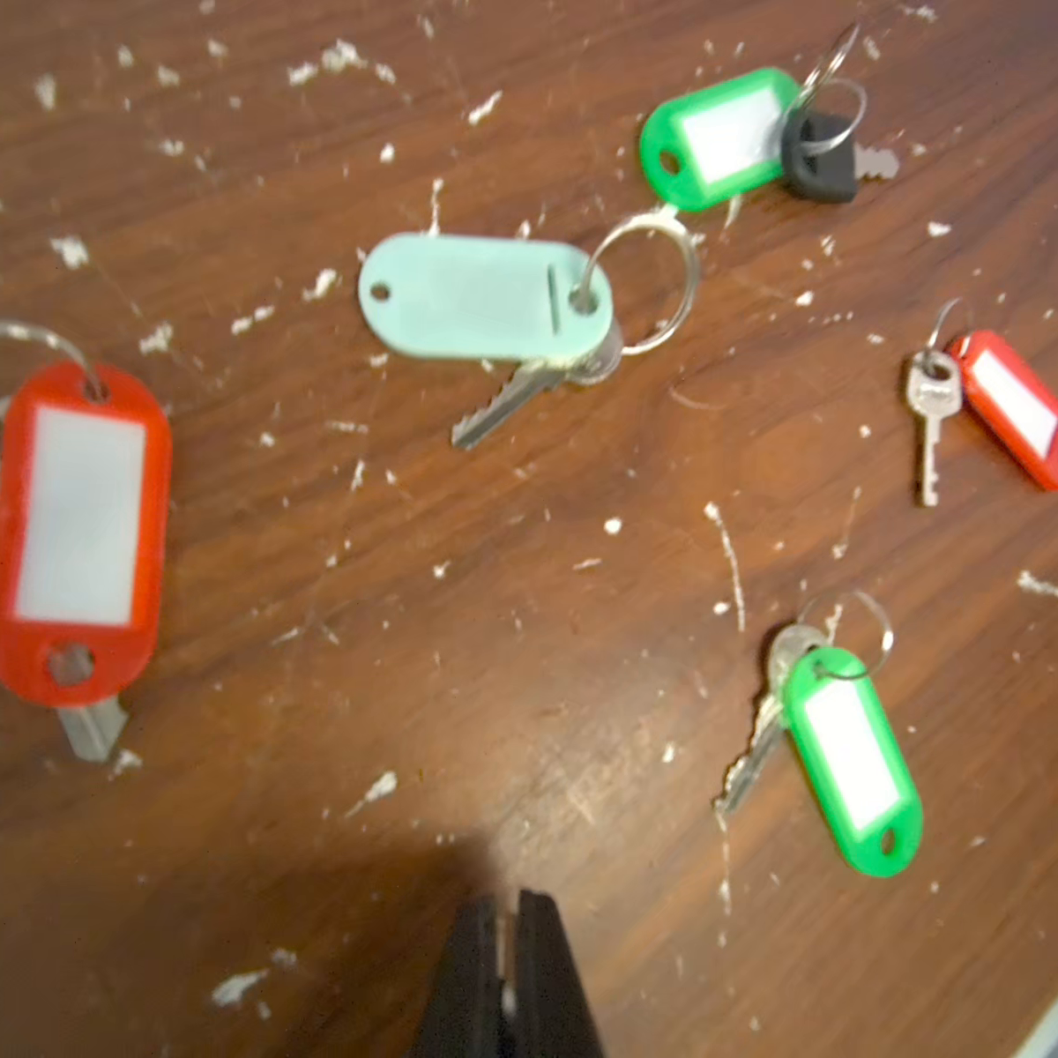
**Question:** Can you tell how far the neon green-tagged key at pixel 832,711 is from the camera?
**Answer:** approx. 5.0 in

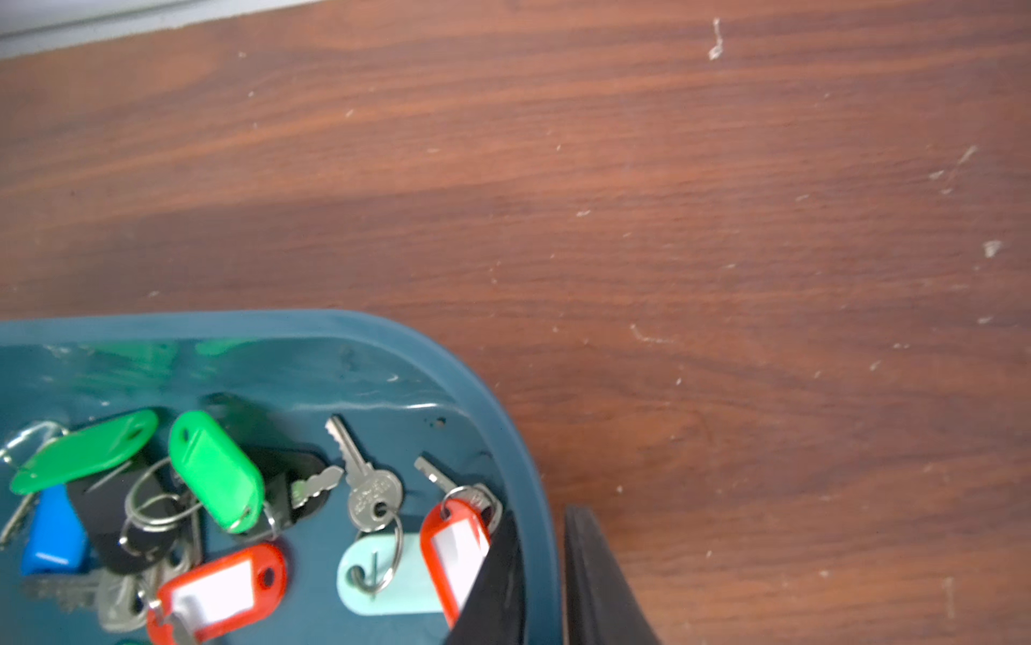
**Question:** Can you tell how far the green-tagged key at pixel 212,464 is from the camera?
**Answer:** approx. 4.6 in

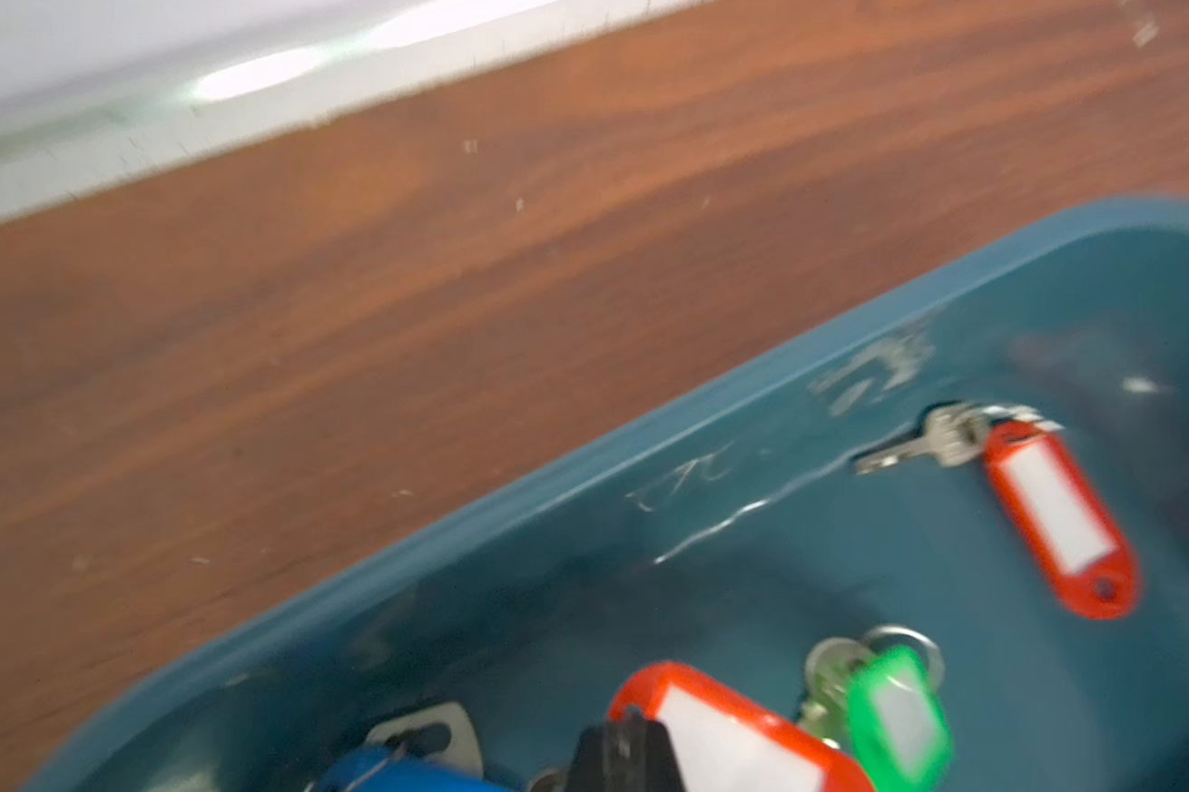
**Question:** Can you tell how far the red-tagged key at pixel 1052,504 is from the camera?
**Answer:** approx. 5.8 in

